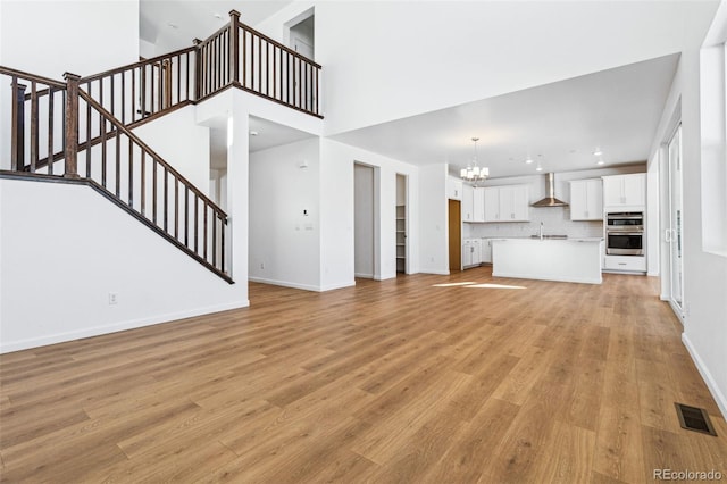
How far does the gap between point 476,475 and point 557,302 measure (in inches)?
170

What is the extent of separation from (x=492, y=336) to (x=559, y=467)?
194cm

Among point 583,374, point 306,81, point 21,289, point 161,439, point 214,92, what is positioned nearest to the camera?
point 161,439

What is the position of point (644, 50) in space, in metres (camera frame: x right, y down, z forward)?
(2.77, -1.88, 3.35)

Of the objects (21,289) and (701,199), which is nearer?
(701,199)

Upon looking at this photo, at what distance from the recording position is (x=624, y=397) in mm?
2137

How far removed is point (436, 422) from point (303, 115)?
5.24 meters

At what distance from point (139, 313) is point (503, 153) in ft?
23.3

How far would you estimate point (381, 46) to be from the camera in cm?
535

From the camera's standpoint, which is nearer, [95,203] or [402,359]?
[402,359]

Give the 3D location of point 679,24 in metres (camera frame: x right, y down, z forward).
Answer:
(2.94, -2.02, 3.17)

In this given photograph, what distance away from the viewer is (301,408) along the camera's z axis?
6.57 feet

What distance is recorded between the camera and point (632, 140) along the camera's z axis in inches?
244

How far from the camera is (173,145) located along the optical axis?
5277mm

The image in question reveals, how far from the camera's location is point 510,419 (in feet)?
6.15

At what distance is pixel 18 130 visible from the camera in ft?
12.1

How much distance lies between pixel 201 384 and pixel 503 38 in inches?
191

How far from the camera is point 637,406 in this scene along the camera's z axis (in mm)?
2021

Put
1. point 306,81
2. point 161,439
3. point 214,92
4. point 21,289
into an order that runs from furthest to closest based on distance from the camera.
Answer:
point 306,81
point 214,92
point 21,289
point 161,439

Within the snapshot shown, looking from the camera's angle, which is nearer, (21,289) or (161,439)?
(161,439)

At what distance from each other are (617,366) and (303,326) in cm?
287

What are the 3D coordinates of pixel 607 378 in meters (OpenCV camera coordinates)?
(1.72, 0.97, 2.41)

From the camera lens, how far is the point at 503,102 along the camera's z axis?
448cm
